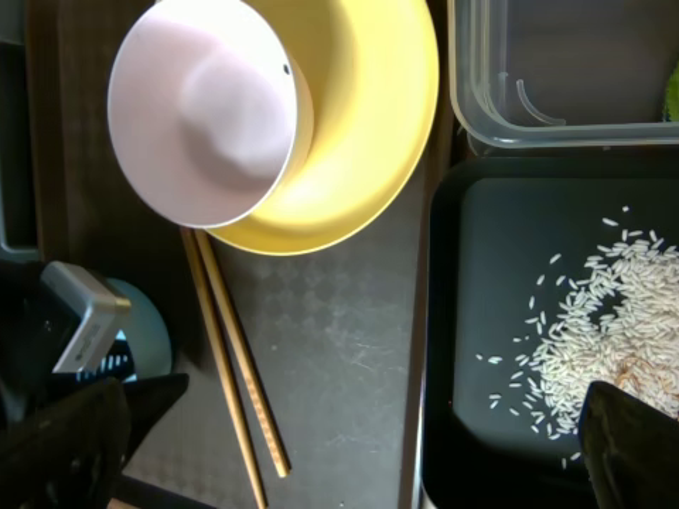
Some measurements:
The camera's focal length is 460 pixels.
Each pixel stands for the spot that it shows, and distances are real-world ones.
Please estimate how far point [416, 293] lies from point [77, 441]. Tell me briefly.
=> As the crow flies, point [416, 293] to point [77, 441] is 20.3 cm.
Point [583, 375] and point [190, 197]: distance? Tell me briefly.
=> Point [583, 375] and point [190, 197] are 23.8 cm apart.
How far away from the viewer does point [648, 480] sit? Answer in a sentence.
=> From the look of it, point [648, 480] is 7.4 cm from the camera.
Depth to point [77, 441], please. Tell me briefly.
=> Point [77, 441] sits 8.0 cm from the camera.
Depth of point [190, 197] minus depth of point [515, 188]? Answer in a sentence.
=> The difference in camera distance, point [190, 197] minus point [515, 188], is 3.8 cm.
